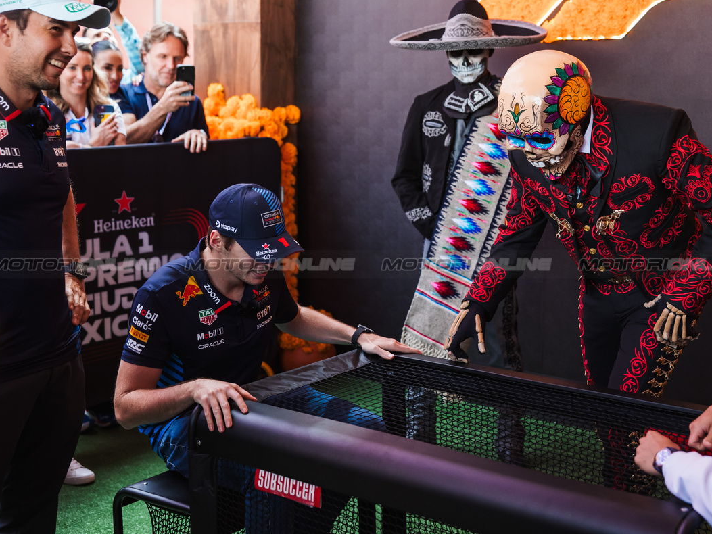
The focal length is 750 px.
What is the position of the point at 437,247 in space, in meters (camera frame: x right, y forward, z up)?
(0.34, 3.05, 0.08)

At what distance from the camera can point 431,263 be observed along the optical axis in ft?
10.1

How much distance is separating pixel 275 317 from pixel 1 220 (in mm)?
698

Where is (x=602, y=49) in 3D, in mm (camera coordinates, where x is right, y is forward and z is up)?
(1056, 3169, 930)

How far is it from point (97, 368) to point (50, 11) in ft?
5.74

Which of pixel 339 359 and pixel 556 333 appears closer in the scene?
pixel 339 359

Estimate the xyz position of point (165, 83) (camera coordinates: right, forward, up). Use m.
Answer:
(-0.88, 3.47, 0.85)

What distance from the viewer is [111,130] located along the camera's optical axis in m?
3.12

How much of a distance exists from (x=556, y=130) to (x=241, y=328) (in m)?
0.87

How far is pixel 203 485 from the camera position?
1.28 metres

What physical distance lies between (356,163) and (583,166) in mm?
2297

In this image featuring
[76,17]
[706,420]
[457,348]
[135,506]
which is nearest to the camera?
[706,420]

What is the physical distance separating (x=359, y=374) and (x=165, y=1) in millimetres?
5667

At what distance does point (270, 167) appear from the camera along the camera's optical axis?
3750mm

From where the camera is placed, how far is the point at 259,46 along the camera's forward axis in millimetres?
3858

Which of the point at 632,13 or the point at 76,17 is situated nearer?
the point at 76,17

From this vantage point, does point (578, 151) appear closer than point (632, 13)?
Yes

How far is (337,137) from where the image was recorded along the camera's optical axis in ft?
13.4

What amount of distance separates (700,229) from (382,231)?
219 centimetres

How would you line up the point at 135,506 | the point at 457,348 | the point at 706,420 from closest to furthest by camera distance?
1. the point at 706,420
2. the point at 457,348
3. the point at 135,506

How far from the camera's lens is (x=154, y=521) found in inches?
61.3

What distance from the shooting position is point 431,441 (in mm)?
1349

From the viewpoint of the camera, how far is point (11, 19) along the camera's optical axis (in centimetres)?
157
